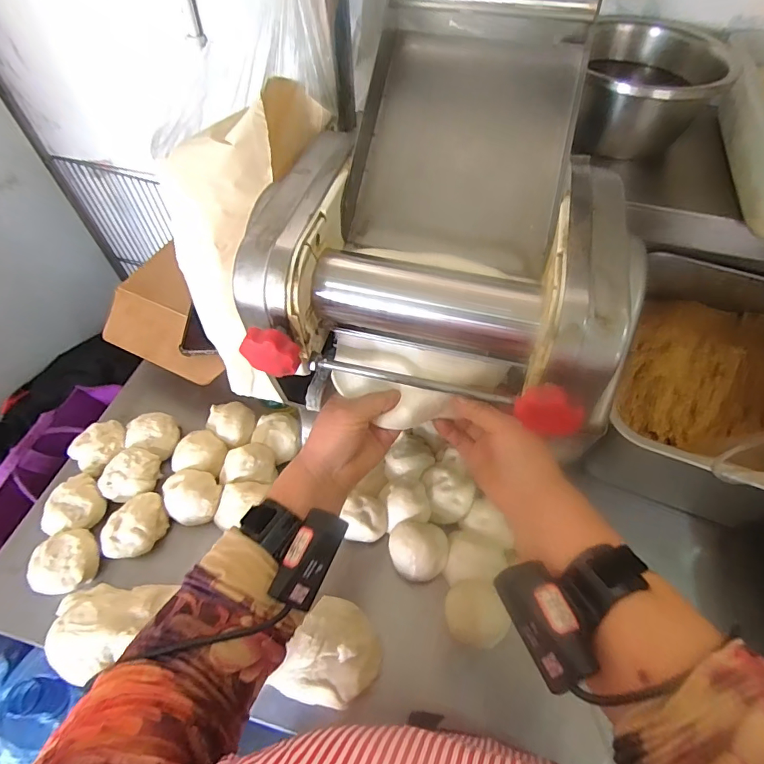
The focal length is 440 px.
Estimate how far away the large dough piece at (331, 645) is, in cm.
46.0
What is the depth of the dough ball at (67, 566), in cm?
51.4
